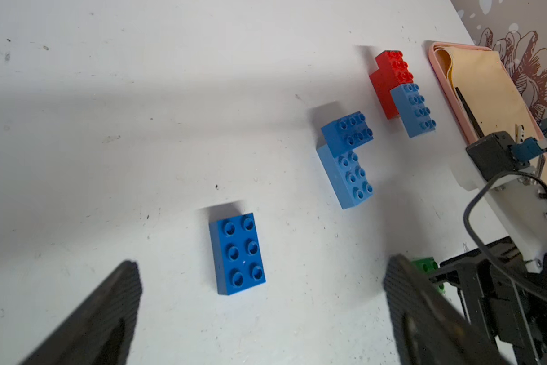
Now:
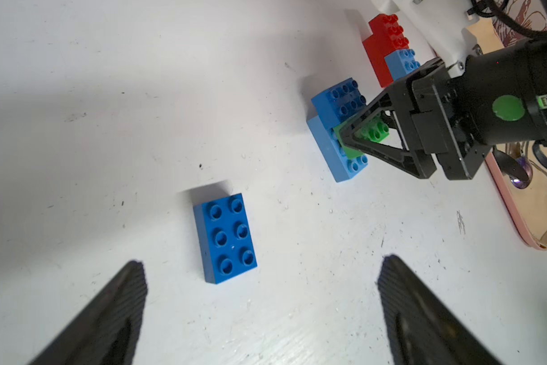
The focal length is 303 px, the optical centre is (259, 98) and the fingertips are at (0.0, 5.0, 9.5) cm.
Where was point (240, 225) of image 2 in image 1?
[251, 242]
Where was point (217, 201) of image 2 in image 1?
[231, 219]
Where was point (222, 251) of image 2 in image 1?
[234, 265]
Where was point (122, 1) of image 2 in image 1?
[154, 38]
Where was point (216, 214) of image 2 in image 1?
[230, 231]
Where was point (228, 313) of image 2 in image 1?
[238, 325]
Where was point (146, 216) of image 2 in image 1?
[168, 229]
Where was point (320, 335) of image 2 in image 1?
[324, 354]
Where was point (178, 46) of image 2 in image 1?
[200, 78]
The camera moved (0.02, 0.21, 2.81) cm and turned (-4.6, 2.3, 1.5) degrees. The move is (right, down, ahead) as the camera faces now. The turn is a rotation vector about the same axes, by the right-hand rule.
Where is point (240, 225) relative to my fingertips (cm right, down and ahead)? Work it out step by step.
Match in image 1: (251, 242)
Lens distortion: small, but non-square pixels can throw off triangulation
Depth ≈ 21.3 cm
Right of the camera ≈ -1.3 cm
Down from the camera ≈ 8.3 cm
From the fingertips = (right, down, depth) - fingertips = (-1.3, 8.3, 21.3) - (0.0, 5.0, 9.5) = (-1.3, 3.3, 11.8) cm
Between the fingers? no
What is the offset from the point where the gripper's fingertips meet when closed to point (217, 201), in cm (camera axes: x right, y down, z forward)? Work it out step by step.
Match in image 1: (231, 219)
Lens distortion: small
Without the rotation = (231, 219) rotated by (4.6, -2.3, -1.5) degrees = (222, 193)
Disparity in y = 193 - 201 = -8 px, too small to triangulate
Depth ≈ 21.2 cm
Right of the camera ≈ -2.9 cm
Down from the camera ≈ 6.7 cm
From the fingertips = (right, down, depth) - fingertips = (-2.9, 6.7, 21.2) - (0.0, 5.0, 9.5) = (-2.9, 1.7, 11.7) cm
Between the fingers? no
